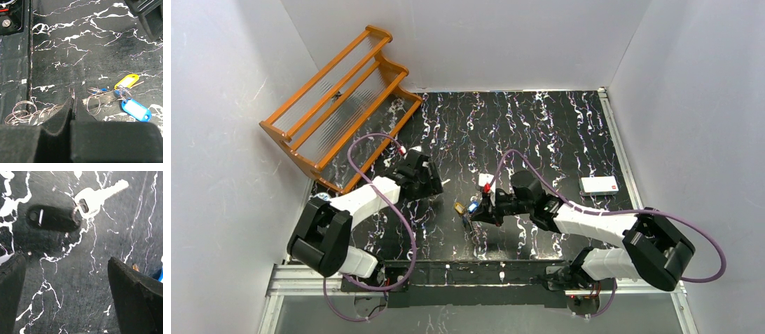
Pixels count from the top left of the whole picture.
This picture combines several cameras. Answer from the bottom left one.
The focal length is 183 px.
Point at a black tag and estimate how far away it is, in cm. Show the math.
Location: (51, 217)
Edges: (26, 214), (80, 223)
Span in pixels = √((80 - 26)² + (223 - 214)²) = 55 px
Actual span ≈ 4.9 cm
Depth = focal length · actual span / span in pixels = 183 · 4.9 / 55 = 16.3 cm
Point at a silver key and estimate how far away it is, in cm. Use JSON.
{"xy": [99, 197], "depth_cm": 16.4}
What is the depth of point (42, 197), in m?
0.150
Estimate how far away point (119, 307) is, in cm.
11.1
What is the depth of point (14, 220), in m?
0.151
